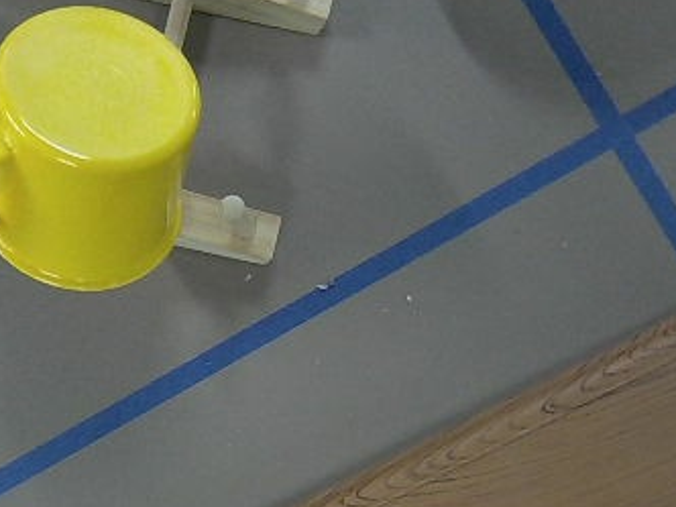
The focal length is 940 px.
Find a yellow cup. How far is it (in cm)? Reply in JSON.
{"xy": [78, 165], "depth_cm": 28.7}
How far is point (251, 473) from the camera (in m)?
0.392
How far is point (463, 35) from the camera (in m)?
0.396
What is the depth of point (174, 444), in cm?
39.5
